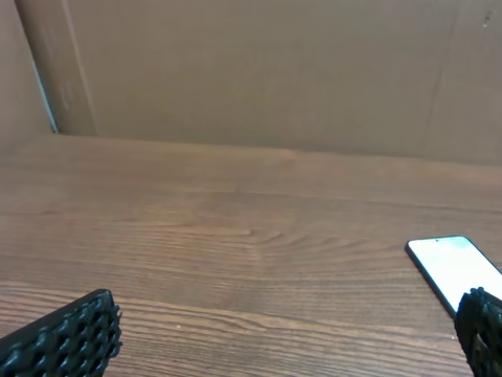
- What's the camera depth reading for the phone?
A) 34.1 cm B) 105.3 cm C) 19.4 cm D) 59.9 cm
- A)
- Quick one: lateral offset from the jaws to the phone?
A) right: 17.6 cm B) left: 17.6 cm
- A)
